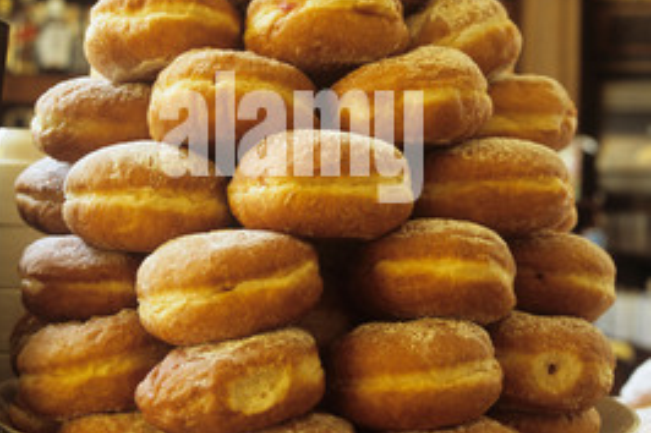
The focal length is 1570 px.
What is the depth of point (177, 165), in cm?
84.3
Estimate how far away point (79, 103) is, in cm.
90.1
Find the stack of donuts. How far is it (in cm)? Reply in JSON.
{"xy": [309, 192], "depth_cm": 79.9}
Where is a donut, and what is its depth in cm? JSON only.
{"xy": [233, 385], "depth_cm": 77.0}
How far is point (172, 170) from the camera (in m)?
0.841
